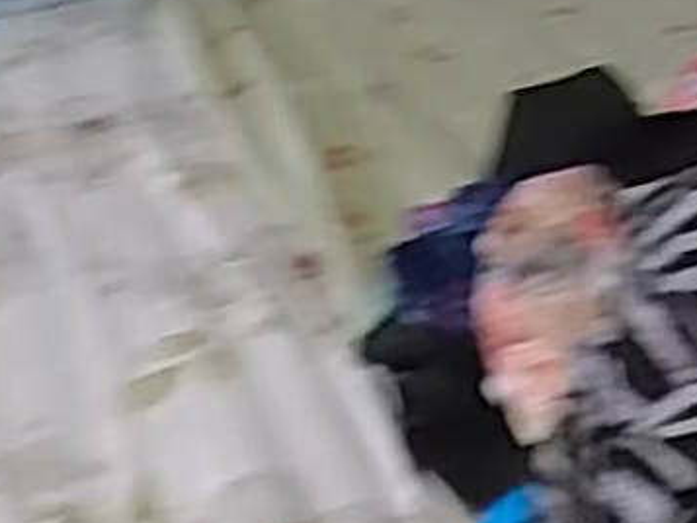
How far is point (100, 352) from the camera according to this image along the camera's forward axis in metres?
0.969

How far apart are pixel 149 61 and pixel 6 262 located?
36.9 cm

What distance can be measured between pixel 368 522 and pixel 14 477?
0.227 m

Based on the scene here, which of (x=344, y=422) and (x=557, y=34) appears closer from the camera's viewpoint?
(x=344, y=422)

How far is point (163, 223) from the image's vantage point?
1.106 m

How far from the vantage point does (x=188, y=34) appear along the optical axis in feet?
4.655

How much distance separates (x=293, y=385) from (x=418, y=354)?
120mm

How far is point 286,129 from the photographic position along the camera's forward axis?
1.232 metres

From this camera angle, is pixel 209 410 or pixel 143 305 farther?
pixel 143 305

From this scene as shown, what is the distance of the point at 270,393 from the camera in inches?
36.32

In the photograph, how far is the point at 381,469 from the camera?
2.807 feet

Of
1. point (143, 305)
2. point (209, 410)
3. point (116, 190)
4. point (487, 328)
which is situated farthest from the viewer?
point (116, 190)

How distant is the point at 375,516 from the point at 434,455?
0.183 ft

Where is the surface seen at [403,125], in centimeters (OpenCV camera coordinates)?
(4.9, -12.1, 120.7)

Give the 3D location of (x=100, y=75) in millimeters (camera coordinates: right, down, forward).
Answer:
(-245, -185, 1355)

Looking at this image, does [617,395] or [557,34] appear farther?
[557,34]

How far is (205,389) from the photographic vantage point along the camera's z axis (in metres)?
0.930

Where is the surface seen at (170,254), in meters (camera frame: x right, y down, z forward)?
(-0.138, -0.006, 1.067)

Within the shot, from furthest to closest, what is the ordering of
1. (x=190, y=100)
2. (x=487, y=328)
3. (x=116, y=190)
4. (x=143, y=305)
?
1. (x=190, y=100)
2. (x=116, y=190)
3. (x=143, y=305)
4. (x=487, y=328)

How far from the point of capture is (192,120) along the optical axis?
128.0 cm

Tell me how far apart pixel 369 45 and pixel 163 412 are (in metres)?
0.650

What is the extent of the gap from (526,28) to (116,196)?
541 mm

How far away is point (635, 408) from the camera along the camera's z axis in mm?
704
